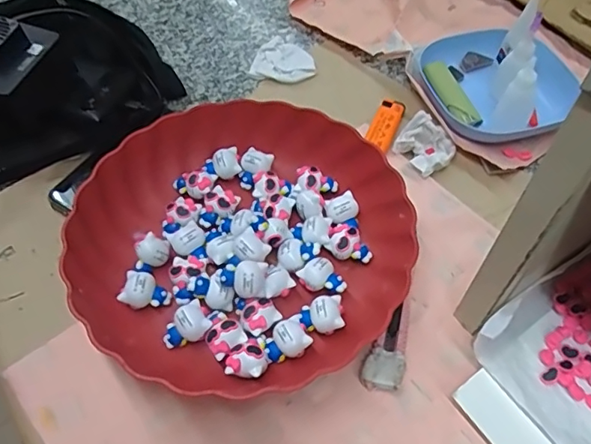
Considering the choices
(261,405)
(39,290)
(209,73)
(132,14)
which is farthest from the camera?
(132,14)

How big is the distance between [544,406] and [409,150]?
0.238 m

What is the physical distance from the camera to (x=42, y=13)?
48.0cm

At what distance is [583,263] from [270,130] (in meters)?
0.269

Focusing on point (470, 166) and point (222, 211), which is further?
point (470, 166)

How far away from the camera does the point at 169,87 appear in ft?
1.705

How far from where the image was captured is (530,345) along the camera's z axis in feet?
1.171

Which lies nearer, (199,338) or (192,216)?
(199,338)

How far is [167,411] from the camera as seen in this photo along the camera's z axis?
34.8cm

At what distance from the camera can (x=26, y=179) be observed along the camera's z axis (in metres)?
0.454

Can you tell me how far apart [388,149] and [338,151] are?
59 millimetres

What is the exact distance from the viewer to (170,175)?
443mm

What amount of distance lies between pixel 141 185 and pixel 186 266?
0.088 m

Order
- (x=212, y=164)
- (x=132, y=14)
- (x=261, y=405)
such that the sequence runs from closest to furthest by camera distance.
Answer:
(x=261, y=405) < (x=212, y=164) < (x=132, y=14)

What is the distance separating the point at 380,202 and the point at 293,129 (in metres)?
0.102

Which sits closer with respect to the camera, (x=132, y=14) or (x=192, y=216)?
(x=192, y=216)

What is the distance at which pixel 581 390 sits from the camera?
33.9cm

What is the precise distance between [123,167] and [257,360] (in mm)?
191

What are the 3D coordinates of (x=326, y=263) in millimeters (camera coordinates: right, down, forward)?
(23, 31, 390)

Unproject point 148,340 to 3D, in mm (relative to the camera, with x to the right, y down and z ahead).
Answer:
(-103, 83, 371)

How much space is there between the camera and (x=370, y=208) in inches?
16.79

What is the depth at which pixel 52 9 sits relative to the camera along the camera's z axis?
19.01 inches

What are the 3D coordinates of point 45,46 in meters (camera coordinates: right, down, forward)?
(-0.217, -0.152, 0.458)
